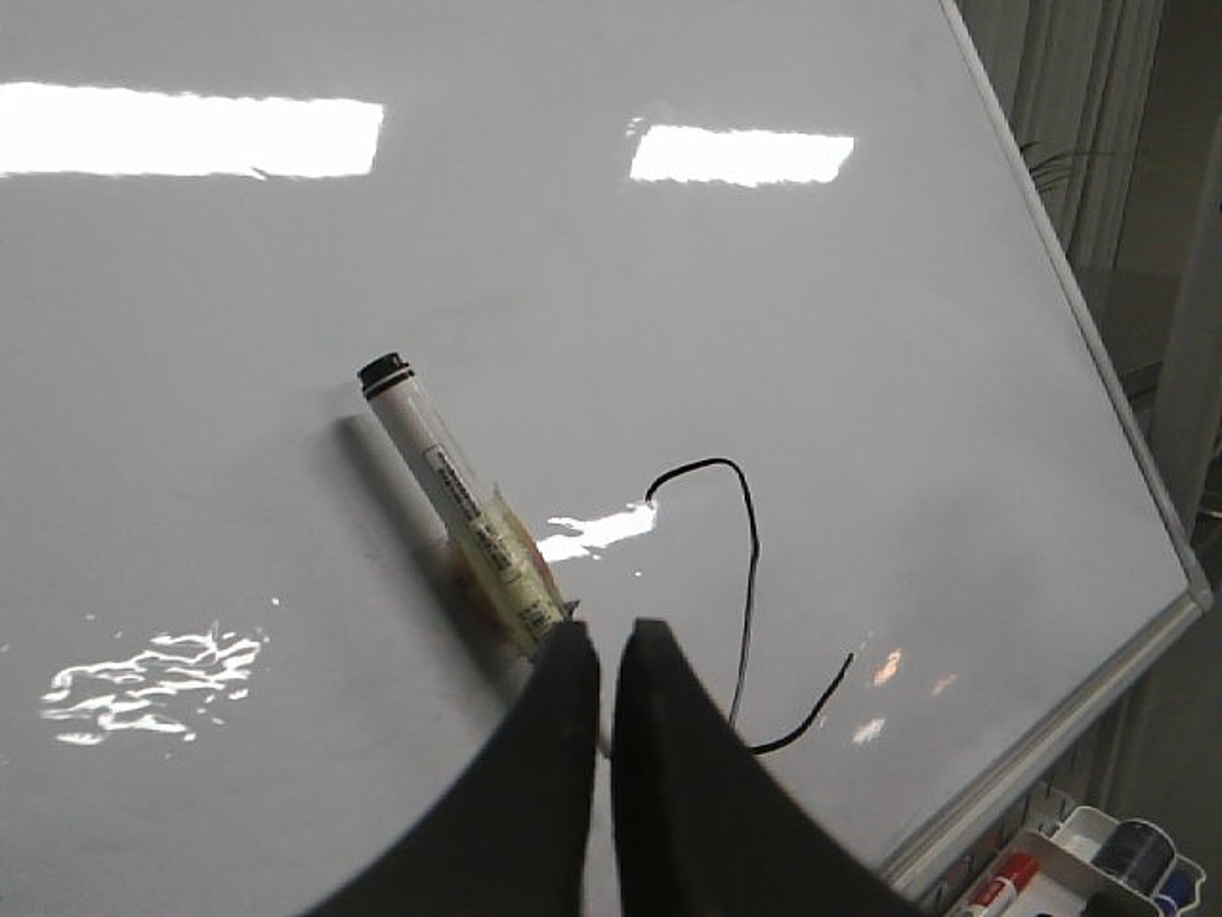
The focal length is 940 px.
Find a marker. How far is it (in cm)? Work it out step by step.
Pixel: (485, 530)
Edge pixels: (441, 516), (488, 487)
Size in pixels = sqrt((488 - 441)^2 + (516 - 487)^2) = 55 px
Actual size: about 1.5 cm
Depth = focal length * actual size / size in pixels = 940 * 1.5 / 55 = 25.6 cm
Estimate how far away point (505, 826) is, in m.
0.071
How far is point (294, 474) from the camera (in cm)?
24.9
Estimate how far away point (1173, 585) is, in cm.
60.4
